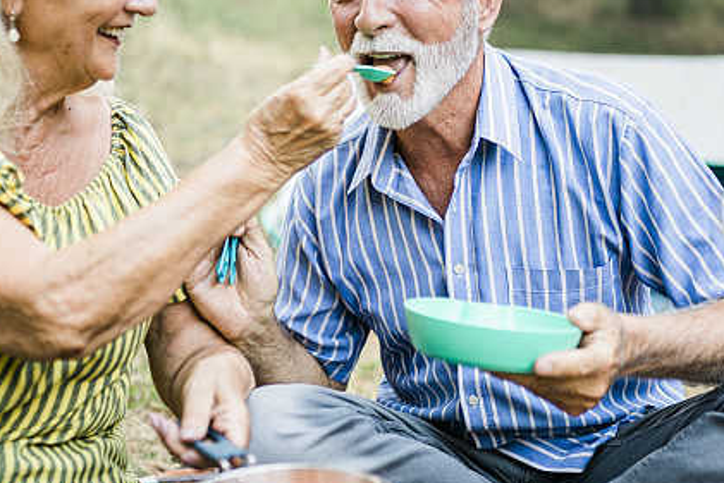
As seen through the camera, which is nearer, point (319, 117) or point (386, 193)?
point (319, 117)

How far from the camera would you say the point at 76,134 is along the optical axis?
218 cm

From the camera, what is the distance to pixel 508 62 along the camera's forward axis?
2487 millimetres

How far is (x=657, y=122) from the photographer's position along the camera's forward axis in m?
2.28

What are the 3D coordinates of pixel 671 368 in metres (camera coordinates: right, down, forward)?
(0.54, 0.22, 2.02)

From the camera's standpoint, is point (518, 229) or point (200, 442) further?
point (518, 229)

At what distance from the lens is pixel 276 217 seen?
17.8 feet

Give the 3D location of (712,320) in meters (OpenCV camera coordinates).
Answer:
(0.63, 0.14, 2.09)

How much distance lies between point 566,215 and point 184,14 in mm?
8979

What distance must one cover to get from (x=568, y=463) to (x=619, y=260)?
0.42m

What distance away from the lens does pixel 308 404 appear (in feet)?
7.34

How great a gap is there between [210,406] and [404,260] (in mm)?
548

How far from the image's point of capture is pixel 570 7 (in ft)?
52.4

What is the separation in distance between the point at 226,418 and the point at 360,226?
57cm

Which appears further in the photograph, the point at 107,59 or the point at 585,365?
the point at 107,59

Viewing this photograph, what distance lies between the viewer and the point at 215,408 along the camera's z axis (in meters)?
2.08

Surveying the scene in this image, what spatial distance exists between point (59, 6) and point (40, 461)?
0.77 meters

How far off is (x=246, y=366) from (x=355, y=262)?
1.11 ft

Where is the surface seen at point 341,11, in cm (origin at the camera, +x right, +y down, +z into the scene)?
(-4, -48, 244)

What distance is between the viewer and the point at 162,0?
35.9ft

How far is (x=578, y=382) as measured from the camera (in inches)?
71.0
